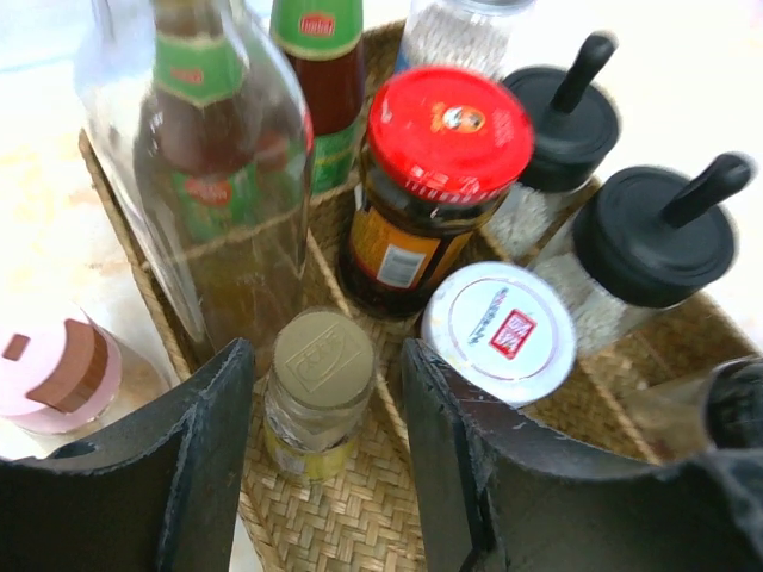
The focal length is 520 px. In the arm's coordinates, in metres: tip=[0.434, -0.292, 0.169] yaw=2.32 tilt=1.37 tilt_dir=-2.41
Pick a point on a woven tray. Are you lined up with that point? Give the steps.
Woven tray: at (337, 524)
Spot straight below the gripper: (326, 352)
Gap right in the image ≈ 0.017 m
Gap up in the image ≈ -0.036 m
Image right, in the arm's axes = (cos(yaw), sin(yaw)) = (cos(2.32), sin(2.32)) = (-0.681, 0.732)
Image up, in the arm's axes = (-sin(yaw), cos(yaw)) = (-0.732, -0.681)
Move = gap right · image right + gap up · image up = 0.017 · (-0.681, 0.732) + (-0.036) · (-0.732, -0.681) = (0.015, 0.037) m
Target = tip + move = (0.434, -0.292) + (0.015, 0.037) = (0.449, -0.255) m
Distance to move = √(0.015² + 0.037²) = 0.040 m
Lined up (within 0.02 m)? 0.040 ≥ 0.02, so no
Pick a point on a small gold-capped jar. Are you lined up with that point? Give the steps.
Small gold-capped jar: at (323, 358)
Spot straight below the gripper: (326, 352)
Gap right in the image ≈ -0.001 m
Gap up in the image ≈ -0.006 m
Image right, in the arm's axes = (cos(yaw), sin(yaw)) = (cos(2.32), sin(2.32)) = (-0.681, 0.732)
Image up, in the arm's axes = (-sin(yaw), cos(yaw)) = (-0.732, -0.681)
Move = gap right · image right + gap up · image up = -0.001 · (-0.681, 0.732) + (-0.006) · (-0.732, -0.681) = (0.005, 0.003) m
Target = tip + move = (0.434, -0.292) + (0.005, 0.003) = (0.439, -0.289) m
Distance to move = √(0.005² + 0.003²) = 0.006 m
Lined up (within 0.02 m)? 0.006 < 0.02, so yes
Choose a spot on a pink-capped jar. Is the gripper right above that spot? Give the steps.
Pink-capped jar: at (45, 375)
Spot straight below the gripper: (326, 352)
Gap right in the image ≈ -0.096 m
Gap up in the image ≈ 0.003 m
Image right, in the arm's axes = (cos(yaw), sin(yaw)) = (cos(2.32), sin(2.32)) = (-0.681, 0.732)
Image up, in the arm's axes = (-sin(yaw), cos(yaw)) = (-0.732, -0.681)
Move = gap right · image right + gap up · image up = -0.096 · (-0.681, 0.732) + 0.003 · (-0.732, -0.681) = (0.063, -0.072) m
Target = tip + move = (0.434, -0.292) + (0.063, -0.072) = (0.497, -0.364) m
Distance to move = √(0.063² + (-0.072)²) = 0.096 m
Lined up (within 0.02 m)? 0.096 ≥ 0.02, so no
